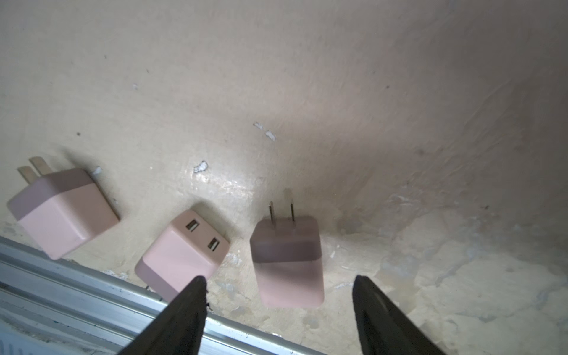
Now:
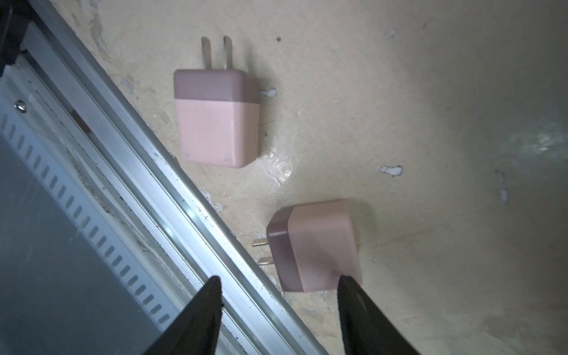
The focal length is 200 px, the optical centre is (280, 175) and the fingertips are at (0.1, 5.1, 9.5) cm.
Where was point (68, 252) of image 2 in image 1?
out of view
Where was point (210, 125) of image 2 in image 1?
[50, 222]
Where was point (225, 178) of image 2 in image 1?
[113, 250]
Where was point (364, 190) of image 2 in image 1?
[197, 192]
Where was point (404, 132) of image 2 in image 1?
[188, 138]
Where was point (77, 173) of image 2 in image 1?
[10, 326]
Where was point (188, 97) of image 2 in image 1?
[25, 214]
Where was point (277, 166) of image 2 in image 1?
[137, 216]
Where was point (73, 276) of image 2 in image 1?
out of view
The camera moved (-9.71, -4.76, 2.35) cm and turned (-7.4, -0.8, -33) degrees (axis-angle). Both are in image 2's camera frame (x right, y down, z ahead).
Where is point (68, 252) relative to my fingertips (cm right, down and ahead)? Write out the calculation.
In image 1: out of view, so can't triangulate
Estimated depth ≈ 20.0 cm
Right of the camera ≈ -21.4 cm
Down from the camera ≈ 7.2 cm
From the fingertips = (right, down, depth) - fingertips = (-21.4, 7.2, 20.0) - (0.1, 5.1, 9.5) = (-21.5, 2.1, 10.5) cm
Between the fingers? no
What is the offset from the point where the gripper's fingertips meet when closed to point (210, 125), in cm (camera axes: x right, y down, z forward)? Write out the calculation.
In image 1: (50, 222)
Lens distortion: small
Corrected for the turn = (50, 222) rotated by (7.4, 0.8, 33) degrees = (70, 65)
Parallax in x = 70 - 210 = -140 px
Pixels from centre = 70 - 280 = -210 px
Depth = (focal length × move right - pixels from centre × move ahead) / parallax = (200 × (-9.71) - (-210) × 2.35) / (-140) = (-1942 - (-493.5)) / (-140) = -1448.5 / (-140) = 10.3 cm
Right of the camera ≈ -3.7 cm
Down from the camera ≈ -2.4 cm
From the fingertips = (right, down, depth) - fingertips = (-3.7, -2.4, 10.3) - (0.1, 5.1, 9.5) = (-3.8, -7.5, 0.8) cm
Between the fingers? no
